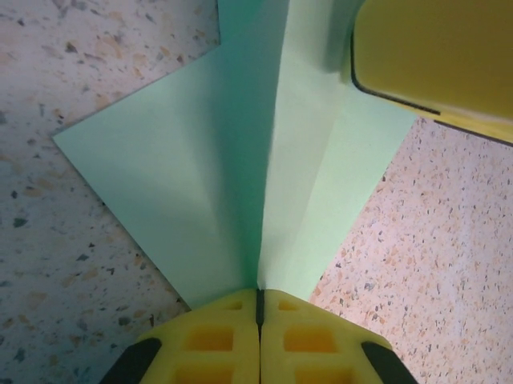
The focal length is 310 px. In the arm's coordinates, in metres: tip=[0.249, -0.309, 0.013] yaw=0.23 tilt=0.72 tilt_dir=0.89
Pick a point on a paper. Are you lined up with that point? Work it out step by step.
Paper: pixel (184, 158)
Where the gripper would land if lowered vertically: (253, 301)
Error right in the image ≈ -0.023 m
Error up in the image ≈ 0.043 m
Image right, in the arm's axes = (cos(yaw), sin(yaw)) = (cos(0.23), sin(0.23)) = (0.974, 0.228)
Image up, in the arm's axes = (-sin(yaw), cos(yaw)) = (-0.228, 0.974)
Move = error right × image right + error up × image up = -0.023 × (0.974, 0.228) + 0.043 × (-0.228, 0.974) = (-0.032, 0.037) m
New position = tip + move = (0.249, -0.309) + (-0.032, 0.037) = (0.217, -0.272) m
Distance to move = √((-0.032)² + 0.037²) = 0.049 m
Lined up (within 0.02 m)? 0.049 ≥ 0.02, so no
